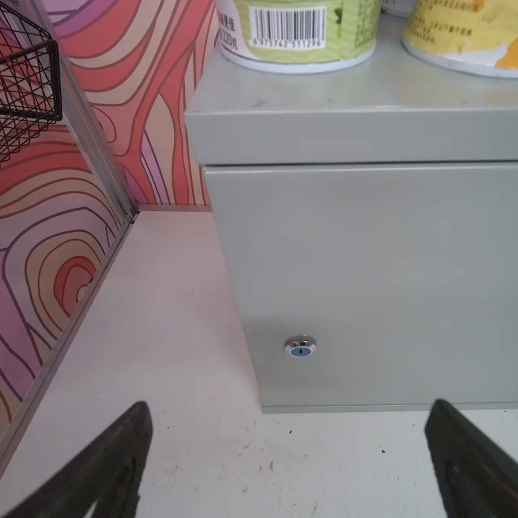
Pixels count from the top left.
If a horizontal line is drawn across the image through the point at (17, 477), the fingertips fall above it.
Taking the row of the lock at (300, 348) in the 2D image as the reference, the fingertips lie below it.
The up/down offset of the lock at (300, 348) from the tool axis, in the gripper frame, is 3 inches down.
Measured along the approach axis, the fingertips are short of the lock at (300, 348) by 4 inches.
